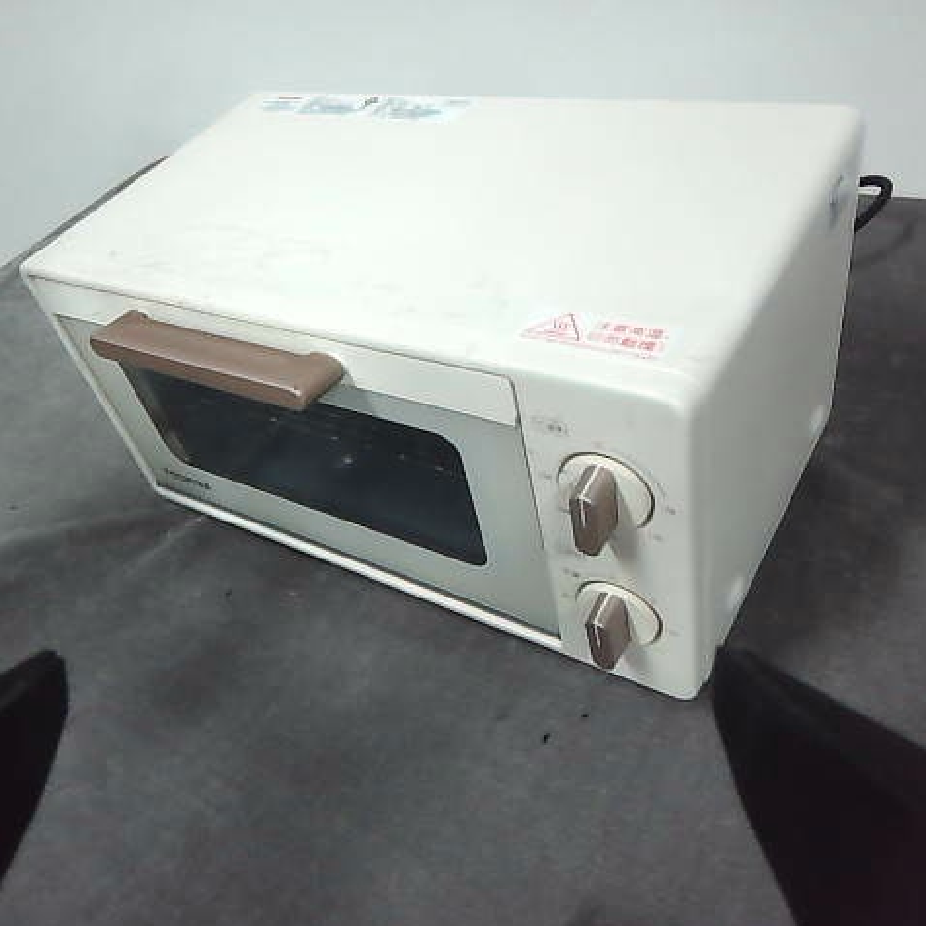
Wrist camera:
Q: How far the fingers are from the handle in inches? Roughly is fine.
A: Approx. 10 inches.
